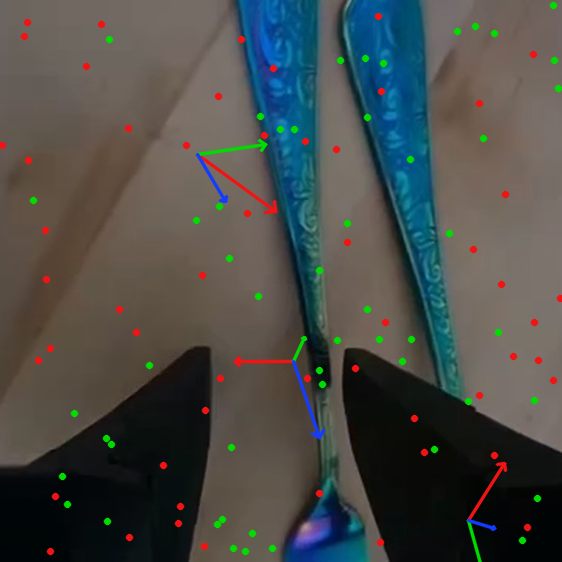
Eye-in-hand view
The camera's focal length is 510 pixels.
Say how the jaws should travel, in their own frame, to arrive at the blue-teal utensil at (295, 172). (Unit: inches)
0.1 to the right, 1.6 up, 0.4 forward
